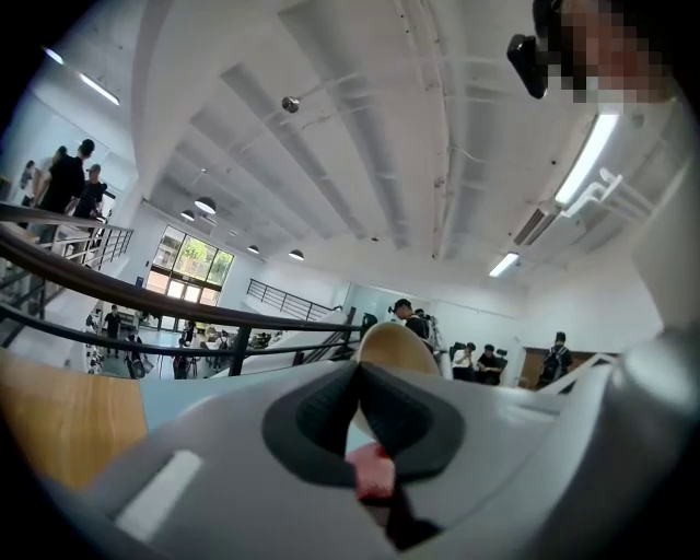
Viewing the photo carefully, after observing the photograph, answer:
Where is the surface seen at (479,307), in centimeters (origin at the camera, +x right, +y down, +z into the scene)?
(358.4, 81.2, 403.9)

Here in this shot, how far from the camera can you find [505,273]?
3.694 m

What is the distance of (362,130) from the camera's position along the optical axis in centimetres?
205.1

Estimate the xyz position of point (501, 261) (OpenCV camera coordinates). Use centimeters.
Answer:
(300.0, -35.8, 270.9)

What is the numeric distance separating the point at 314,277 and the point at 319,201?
9.278 ft

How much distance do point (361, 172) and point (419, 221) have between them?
1.843m

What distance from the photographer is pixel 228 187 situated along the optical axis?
12.835ft

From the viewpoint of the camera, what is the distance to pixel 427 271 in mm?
4859

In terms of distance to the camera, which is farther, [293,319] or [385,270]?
[385,270]

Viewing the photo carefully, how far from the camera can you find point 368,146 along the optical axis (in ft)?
7.589

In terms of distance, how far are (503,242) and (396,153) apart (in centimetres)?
299.1

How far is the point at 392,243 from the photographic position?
17.931 feet

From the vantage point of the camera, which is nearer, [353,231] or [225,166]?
[225,166]

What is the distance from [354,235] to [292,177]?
270.6 cm

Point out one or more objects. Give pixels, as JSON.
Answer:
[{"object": "bowl", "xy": [395, 343]}, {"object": "cloth", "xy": [372, 473]}]

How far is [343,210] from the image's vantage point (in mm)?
4578

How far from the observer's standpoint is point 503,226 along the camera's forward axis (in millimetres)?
2544

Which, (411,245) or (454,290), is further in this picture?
(411,245)
